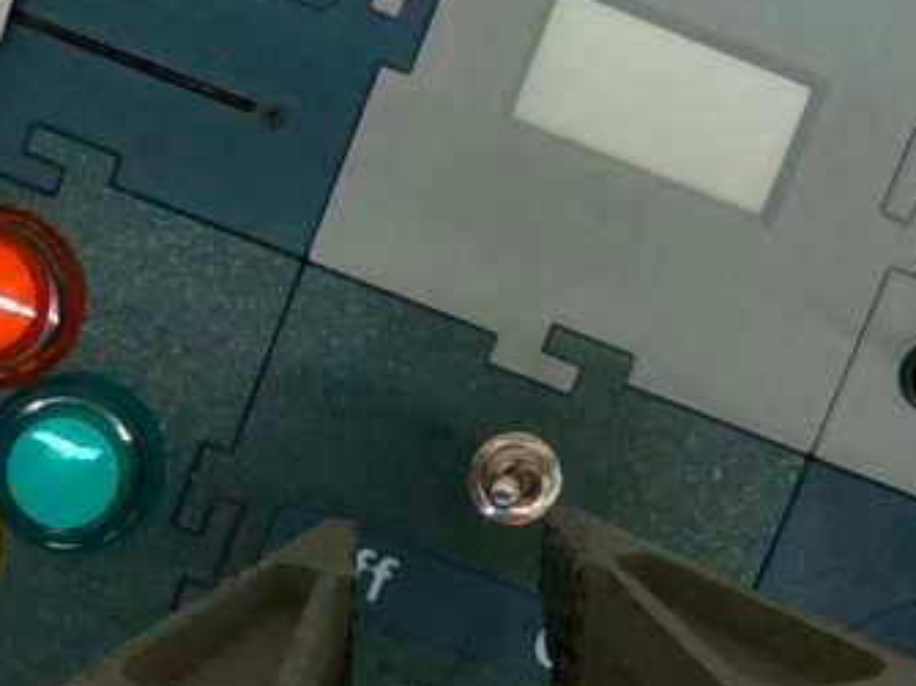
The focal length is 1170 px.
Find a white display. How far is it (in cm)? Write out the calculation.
Pixel: (665, 99)
Edges: (534, 52), (785, 153)
Apparent size = sqrt((785 - 534)^2 + (153 - 52)^2) = 271 px
Real size ≈ 4.9 cm
Distance from the camera = focal length * real size / apparent size = 1170 * 4.9 / 271 = 21.2 cm
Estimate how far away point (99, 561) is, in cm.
21.5
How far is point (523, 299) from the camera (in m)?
0.212
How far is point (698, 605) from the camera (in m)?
0.108
